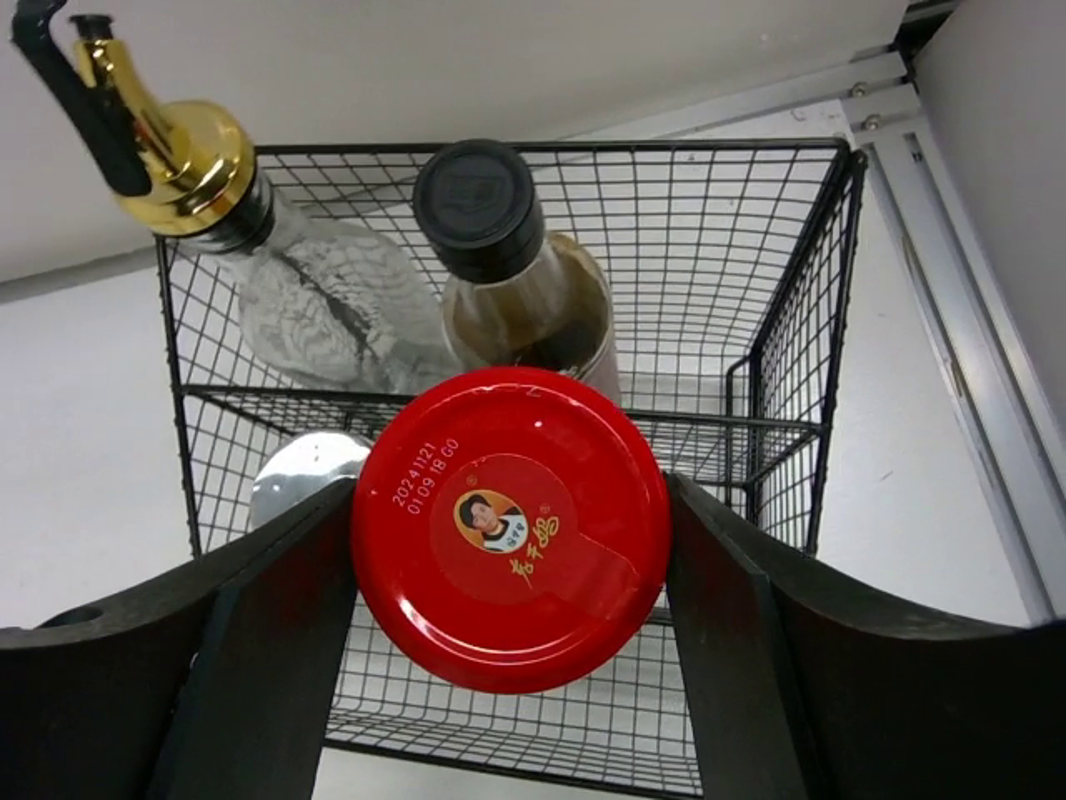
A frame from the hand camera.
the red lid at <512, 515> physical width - 6.1 centimeters
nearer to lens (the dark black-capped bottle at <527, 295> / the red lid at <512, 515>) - the red lid
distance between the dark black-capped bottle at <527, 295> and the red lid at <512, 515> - 9.5 centimeters
